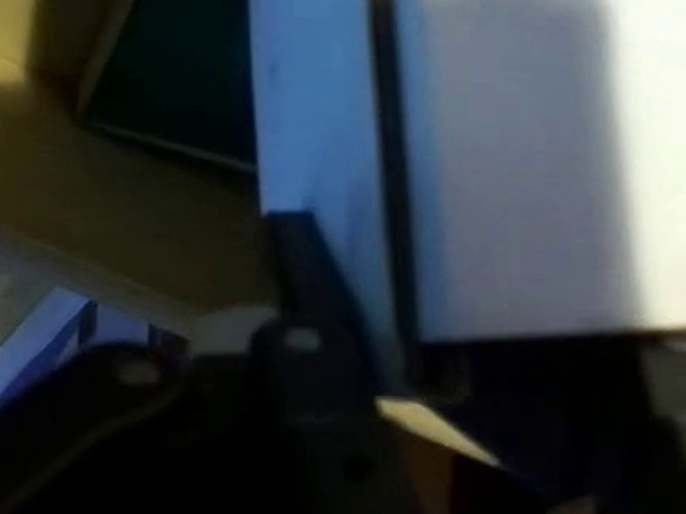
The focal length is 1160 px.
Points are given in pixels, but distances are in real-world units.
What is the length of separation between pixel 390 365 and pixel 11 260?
0.196 metres

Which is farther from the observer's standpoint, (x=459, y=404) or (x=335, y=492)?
(x=459, y=404)

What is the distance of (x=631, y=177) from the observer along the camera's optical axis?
0.126 meters

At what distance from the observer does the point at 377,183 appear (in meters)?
0.128

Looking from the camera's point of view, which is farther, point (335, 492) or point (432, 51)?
point (432, 51)

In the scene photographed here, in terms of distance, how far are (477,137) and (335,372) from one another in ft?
0.094

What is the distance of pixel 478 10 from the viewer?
0.125 m

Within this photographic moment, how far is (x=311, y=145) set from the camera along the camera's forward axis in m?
0.160

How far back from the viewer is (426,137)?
12.5cm

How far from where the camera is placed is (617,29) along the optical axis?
12.7 cm

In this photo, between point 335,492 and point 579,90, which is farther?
point 579,90

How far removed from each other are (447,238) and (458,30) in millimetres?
22

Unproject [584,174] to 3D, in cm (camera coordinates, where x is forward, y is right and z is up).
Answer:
(12.6, 2.4, 0.9)

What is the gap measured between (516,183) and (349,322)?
2.9 cm

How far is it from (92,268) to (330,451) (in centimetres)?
21.8

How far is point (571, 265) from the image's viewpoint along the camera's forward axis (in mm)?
125

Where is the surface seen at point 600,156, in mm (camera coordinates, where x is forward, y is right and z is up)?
(126, 26, 11)

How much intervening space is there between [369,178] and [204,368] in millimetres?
28

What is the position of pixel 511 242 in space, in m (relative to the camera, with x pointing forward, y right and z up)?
(0.124, 0.017, 0.002)

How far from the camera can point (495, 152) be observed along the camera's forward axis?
4.90 inches

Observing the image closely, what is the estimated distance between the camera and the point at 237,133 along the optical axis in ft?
1.167
